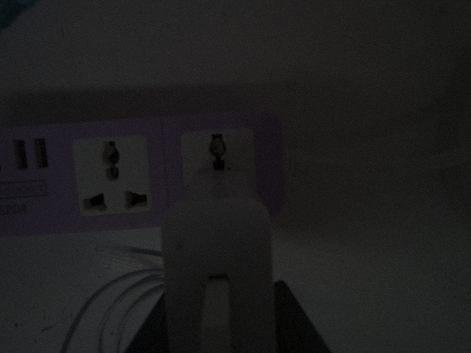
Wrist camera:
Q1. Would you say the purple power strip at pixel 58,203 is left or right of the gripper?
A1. left

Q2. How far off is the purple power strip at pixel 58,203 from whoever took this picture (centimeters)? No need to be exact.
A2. 11

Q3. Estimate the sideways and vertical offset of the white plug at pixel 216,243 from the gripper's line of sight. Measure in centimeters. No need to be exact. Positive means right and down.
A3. (0, -4)

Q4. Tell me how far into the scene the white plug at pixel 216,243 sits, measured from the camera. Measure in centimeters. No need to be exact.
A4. 6

